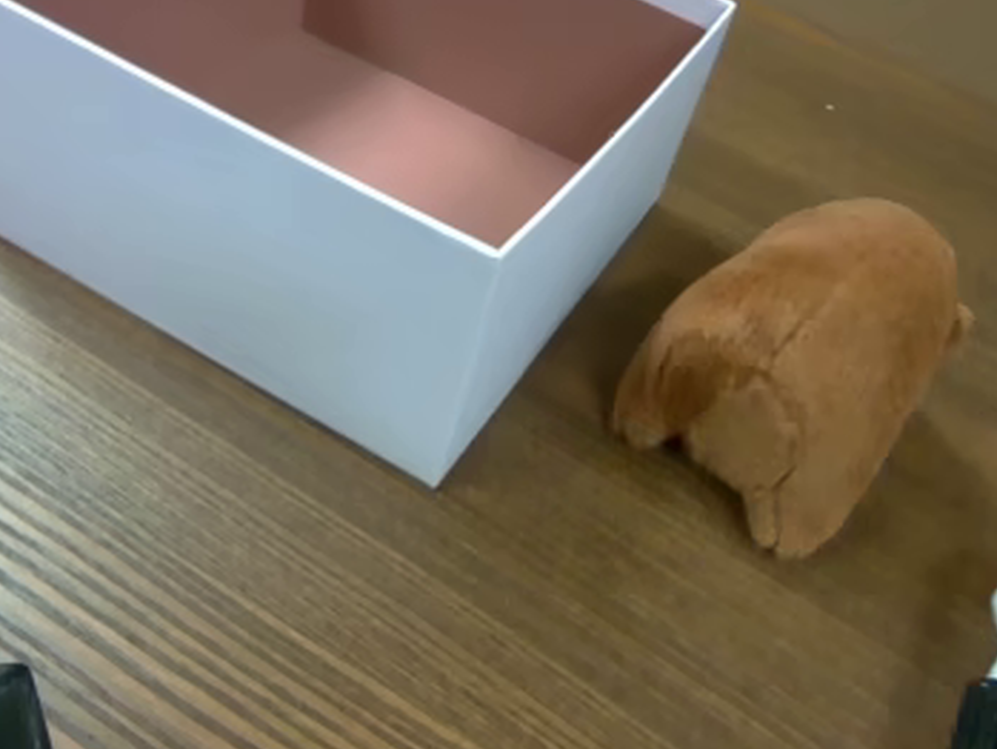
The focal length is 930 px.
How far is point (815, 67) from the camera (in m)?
0.537
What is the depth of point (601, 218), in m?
0.305
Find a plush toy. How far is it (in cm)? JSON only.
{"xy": [792, 353], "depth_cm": 25.1}
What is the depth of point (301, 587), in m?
0.247
